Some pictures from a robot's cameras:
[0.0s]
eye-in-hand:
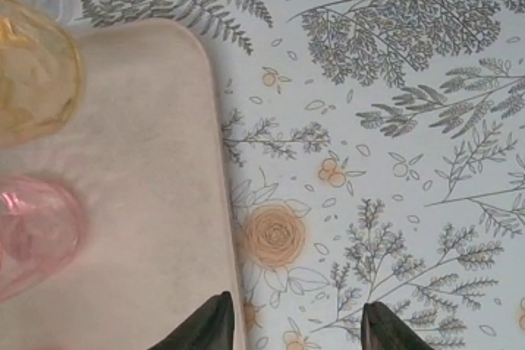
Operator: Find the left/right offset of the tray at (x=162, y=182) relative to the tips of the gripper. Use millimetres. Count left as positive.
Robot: +87
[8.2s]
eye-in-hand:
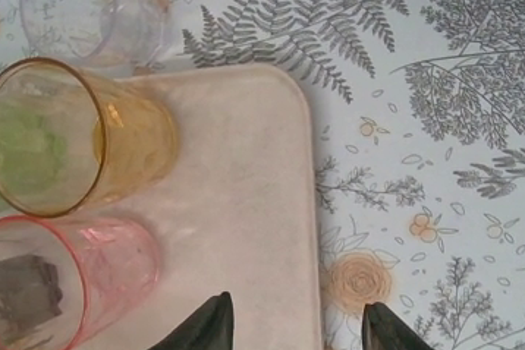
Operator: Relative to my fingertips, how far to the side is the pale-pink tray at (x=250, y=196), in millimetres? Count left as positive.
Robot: +33
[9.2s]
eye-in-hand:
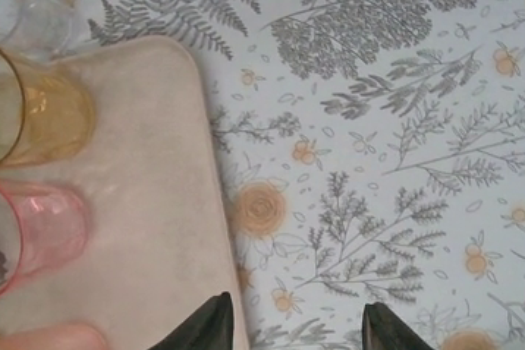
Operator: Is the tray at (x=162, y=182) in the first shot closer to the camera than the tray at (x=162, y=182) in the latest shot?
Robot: yep
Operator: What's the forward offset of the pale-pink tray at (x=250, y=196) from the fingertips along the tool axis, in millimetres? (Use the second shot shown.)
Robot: 174
